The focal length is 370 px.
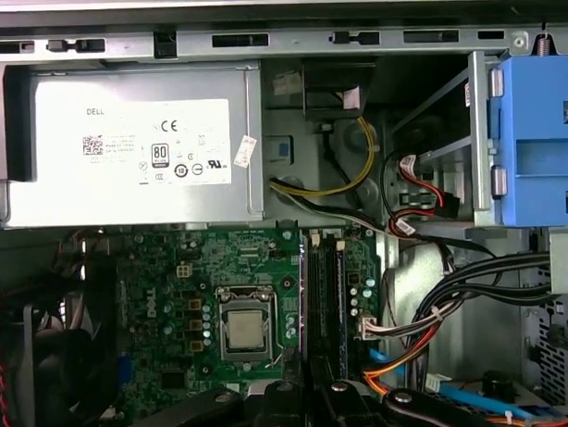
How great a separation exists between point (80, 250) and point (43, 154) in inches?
4.49

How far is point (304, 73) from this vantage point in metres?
0.18

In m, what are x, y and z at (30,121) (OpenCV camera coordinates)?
(-0.129, -0.047, 0.184)

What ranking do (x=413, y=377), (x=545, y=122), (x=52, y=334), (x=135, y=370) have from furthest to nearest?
1. (x=135, y=370)
2. (x=413, y=377)
3. (x=52, y=334)
4. (x=545, y=122)

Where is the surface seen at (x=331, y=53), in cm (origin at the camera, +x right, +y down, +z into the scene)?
(2.3, -7.7, 17.7)

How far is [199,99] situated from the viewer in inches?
7.25

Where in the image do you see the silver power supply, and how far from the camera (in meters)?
[127, 140], 0.184 meters

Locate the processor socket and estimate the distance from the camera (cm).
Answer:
[246,329], 31.9 cm

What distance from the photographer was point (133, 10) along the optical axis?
0.558ft

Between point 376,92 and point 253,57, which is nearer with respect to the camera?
point 253,57

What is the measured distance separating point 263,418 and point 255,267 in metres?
0.24

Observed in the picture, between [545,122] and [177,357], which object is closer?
[545,122]

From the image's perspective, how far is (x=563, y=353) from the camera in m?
0.30

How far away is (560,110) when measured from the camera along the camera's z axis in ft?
0.57

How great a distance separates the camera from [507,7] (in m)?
0.17

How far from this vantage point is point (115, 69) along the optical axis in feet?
0.60

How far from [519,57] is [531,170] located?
0.178 feet

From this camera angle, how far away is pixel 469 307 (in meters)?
0.34

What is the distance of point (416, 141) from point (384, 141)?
0.211ft
